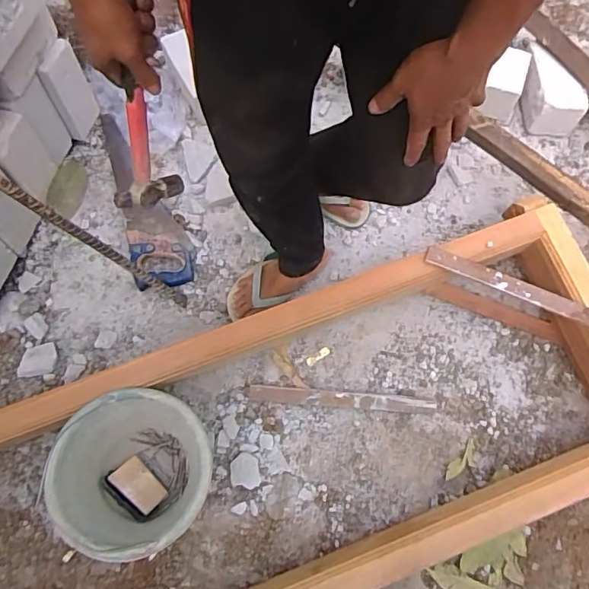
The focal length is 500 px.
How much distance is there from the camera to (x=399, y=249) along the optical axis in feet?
3.679

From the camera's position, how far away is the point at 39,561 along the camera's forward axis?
886mm

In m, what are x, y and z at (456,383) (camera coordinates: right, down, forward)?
(0.332, 0.183, 1.029)

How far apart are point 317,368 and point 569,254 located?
525 millimetres

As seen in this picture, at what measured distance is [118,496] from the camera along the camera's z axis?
869 mm

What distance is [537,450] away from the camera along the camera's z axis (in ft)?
3.257

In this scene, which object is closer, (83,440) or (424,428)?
(83,440)

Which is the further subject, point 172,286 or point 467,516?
point 172,286

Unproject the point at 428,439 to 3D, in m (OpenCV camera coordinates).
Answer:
(0.263, 0.284, 0.984)

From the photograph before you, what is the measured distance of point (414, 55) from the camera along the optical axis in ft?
1.573

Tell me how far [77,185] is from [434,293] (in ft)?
2.679

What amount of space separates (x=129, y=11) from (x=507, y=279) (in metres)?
0.738

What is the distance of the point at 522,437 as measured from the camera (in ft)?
3.281

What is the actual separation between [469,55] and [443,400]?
728 mm

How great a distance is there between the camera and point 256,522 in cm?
92.7

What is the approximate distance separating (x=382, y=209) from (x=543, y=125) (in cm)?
42.0

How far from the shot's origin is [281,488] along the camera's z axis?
95.2 cm

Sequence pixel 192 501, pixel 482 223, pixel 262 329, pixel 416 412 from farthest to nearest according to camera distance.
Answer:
1. pixel 482 223
2. pixel 416 412
3. pixel 262 329
4. pixel 192 501

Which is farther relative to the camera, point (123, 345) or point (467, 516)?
point (123, 345)

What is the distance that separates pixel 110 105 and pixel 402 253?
0.766 m

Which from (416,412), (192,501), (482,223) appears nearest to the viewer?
(192,501)

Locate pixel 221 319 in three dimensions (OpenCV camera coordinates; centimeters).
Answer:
(-15.8, 5.5, 108.4)

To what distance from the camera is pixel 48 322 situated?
1027mm
